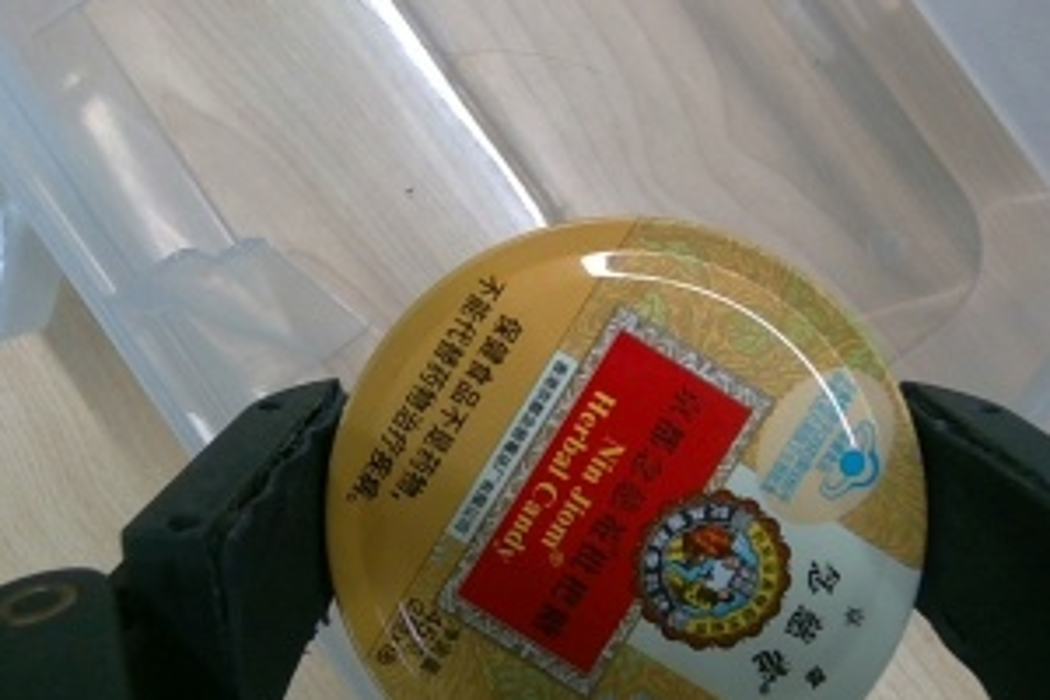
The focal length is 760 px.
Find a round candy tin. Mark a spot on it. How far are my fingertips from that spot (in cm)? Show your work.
Where the fingertips would meet: at (608, 422), depth ~ 11.2 cm
Round candy tin: at (628, 498), depth ~ 8.1 cm
Forward = object depth - fingertip depth = 8.1 - 11.2 = -3.1 cm
Right of the fingertips ~ 0.0 cm
Down from the fingertips ~ 0.6 cm
Straight-line distance = sqrt(forward**2 + right**2 + down**2) = sqrt((-3.1)**2 + 0.0**2 + 0.6**2) = 3.2 cm
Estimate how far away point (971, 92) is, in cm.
22.0
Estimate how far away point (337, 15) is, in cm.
21.3
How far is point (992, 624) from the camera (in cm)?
7.7
